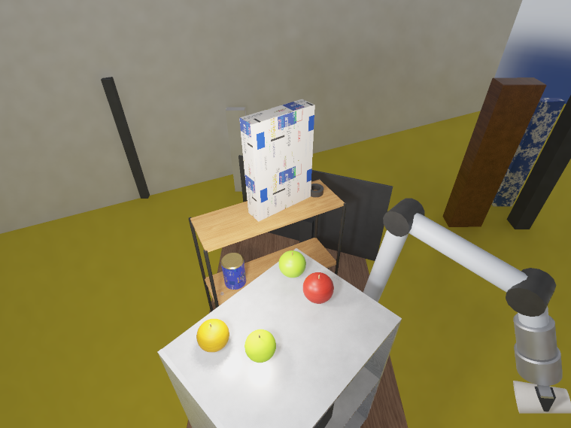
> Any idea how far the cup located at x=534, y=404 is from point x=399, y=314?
157.0 centimetres
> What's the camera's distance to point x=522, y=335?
73.5 centimetres
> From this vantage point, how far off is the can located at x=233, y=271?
110.2 centimetres
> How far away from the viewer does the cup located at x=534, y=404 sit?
78.0 centimetres
